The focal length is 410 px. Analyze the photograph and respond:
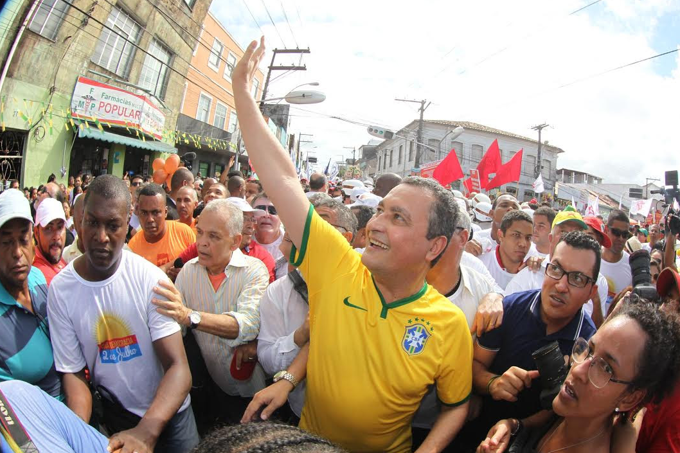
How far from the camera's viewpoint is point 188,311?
222 cm

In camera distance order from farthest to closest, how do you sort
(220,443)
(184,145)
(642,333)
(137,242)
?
(184,145) > (137,242) > (642,333) > (220,443)

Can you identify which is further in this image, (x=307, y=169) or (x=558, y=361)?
(x=307, y=169)

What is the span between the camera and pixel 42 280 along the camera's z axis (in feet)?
7.64

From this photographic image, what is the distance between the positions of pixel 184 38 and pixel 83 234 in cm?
1712

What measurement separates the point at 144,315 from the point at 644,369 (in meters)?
2.18

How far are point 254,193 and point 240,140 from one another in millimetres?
13266

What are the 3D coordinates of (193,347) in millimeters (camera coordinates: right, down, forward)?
(-979, 810, 2764)

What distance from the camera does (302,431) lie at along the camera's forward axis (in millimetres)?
966

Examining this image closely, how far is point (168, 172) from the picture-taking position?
894 centimetres

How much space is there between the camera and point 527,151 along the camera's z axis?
42.7 metres

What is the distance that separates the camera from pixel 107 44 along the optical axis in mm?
13620

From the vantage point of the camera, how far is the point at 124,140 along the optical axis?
45.9 feet

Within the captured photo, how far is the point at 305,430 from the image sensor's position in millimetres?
982

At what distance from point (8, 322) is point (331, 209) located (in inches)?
71.6

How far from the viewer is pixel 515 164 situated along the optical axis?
37.2 ft

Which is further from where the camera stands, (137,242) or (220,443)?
(137,242)

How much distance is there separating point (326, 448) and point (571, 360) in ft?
5.18

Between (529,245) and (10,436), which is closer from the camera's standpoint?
(10,436)

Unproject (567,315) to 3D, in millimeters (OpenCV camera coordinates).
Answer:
(1213, 474, 2214)

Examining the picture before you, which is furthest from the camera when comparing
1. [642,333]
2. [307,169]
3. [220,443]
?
[307,169]

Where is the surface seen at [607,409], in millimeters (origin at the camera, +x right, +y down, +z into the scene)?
(1003, 688, 1556)

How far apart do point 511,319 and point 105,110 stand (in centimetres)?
1433
